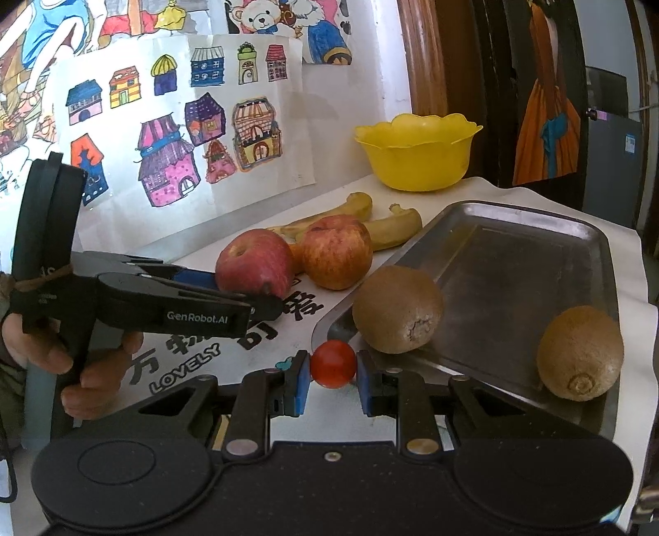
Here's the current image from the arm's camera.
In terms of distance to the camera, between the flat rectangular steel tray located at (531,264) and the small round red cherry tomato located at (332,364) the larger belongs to the flat rectangular steel tray.
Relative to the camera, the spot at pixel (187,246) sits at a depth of 15 inches.
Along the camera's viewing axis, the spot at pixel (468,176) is 25 inches out.
